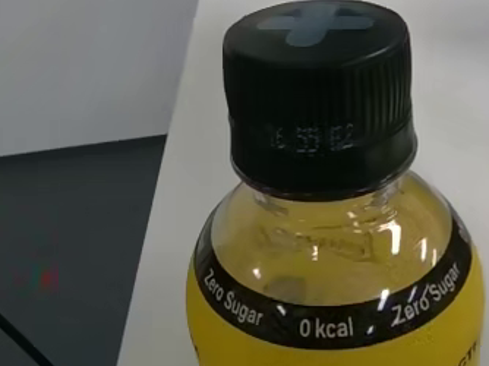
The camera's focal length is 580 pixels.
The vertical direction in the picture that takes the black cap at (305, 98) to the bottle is down.
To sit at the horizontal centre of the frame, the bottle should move left.
